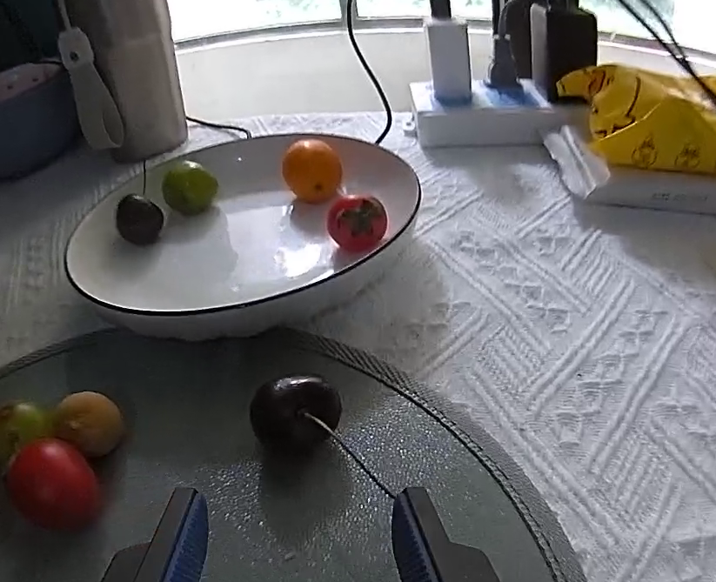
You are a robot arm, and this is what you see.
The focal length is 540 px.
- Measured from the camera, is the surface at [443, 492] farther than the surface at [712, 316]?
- Nope.
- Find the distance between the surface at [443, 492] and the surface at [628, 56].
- 187.5 centimeters.
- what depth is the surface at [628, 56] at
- 154.2 centimeters.
